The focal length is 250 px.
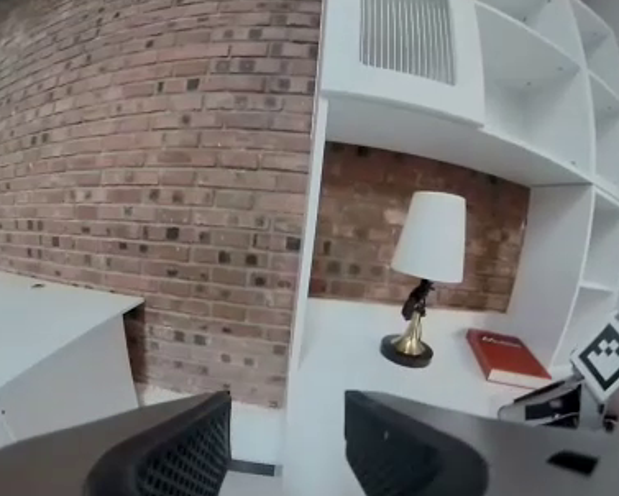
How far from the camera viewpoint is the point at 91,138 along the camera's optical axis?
64.8 cm

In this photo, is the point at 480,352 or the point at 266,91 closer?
the point at 480,352

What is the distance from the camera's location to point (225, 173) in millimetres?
695

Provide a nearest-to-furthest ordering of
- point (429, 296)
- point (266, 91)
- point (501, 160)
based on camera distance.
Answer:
point (501, 160)
point (266, 91)
point (429, 296)

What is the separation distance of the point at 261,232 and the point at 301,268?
0.33 m

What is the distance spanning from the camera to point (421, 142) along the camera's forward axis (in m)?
0.55

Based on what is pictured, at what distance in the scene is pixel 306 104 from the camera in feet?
2.23

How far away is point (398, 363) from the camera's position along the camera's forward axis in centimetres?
52.1

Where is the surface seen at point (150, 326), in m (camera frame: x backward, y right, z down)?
(-0.749, -0.562, 0.272)

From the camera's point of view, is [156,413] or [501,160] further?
[501,160]

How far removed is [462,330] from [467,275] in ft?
0.61

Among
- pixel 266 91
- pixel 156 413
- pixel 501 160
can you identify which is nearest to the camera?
pixel 156 413

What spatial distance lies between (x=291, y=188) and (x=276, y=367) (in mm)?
593

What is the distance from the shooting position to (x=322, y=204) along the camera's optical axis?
719 mm

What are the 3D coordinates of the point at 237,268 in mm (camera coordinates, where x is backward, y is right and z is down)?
(-736, -221, 62)

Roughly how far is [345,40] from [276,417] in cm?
110.3

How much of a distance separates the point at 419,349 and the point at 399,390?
0.15m

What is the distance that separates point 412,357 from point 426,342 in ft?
0.49

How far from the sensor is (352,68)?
0.37 m

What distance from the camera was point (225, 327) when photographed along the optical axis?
0.76 m

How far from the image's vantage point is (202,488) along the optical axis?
58 mm

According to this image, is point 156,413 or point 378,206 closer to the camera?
point 156,413

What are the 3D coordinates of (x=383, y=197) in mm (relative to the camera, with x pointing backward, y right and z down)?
(-724, 218, -149)
